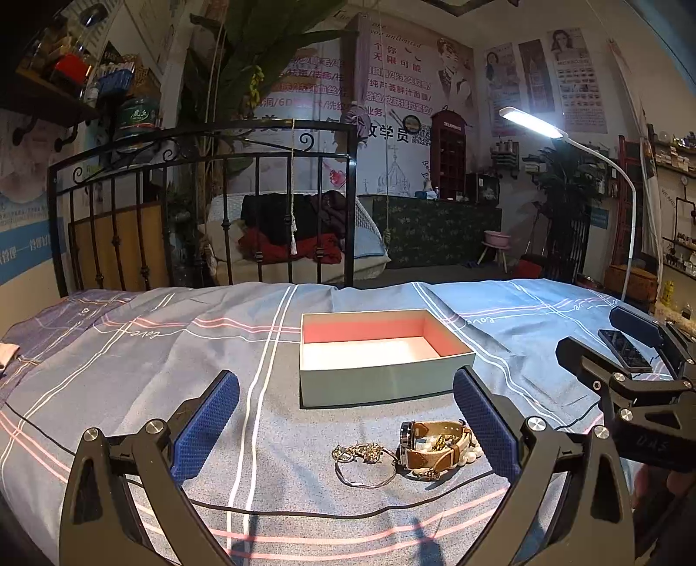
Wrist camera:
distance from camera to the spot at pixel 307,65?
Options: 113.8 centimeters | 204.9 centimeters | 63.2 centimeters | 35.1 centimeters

204.9 centimeters

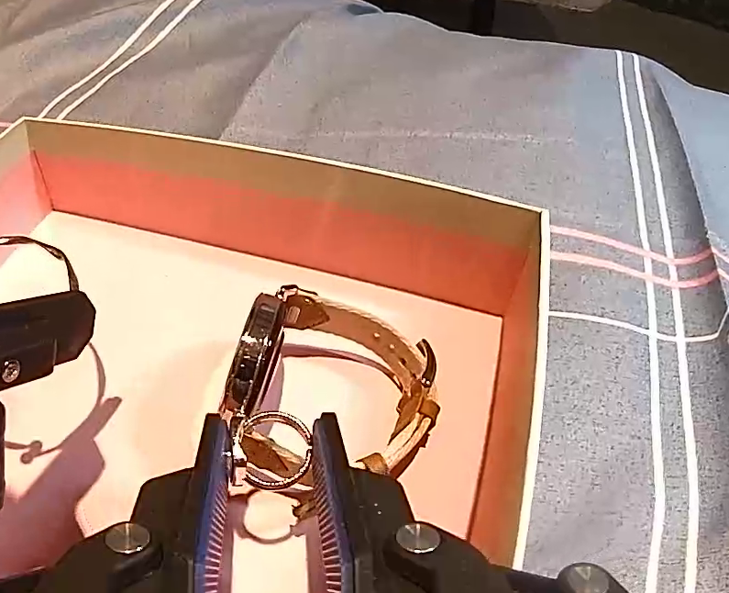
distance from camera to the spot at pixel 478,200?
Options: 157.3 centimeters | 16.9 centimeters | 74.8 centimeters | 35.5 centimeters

16.9 centimeters

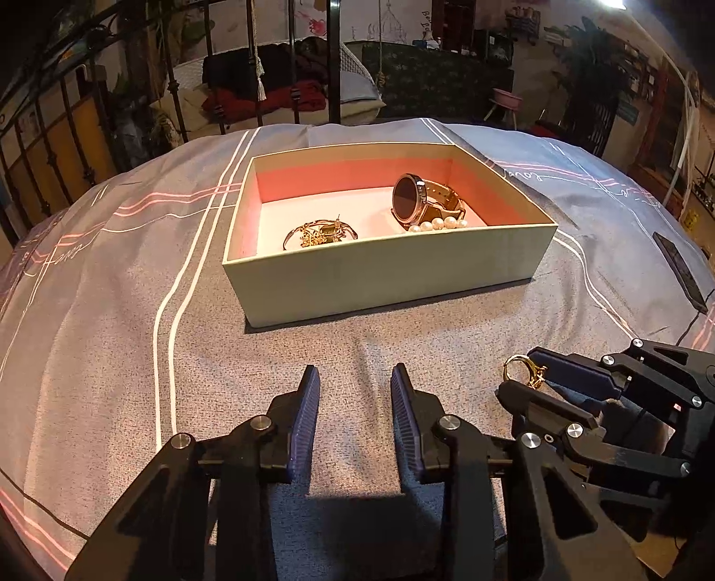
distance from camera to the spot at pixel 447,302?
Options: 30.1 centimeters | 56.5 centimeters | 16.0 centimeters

16.0 centimeters

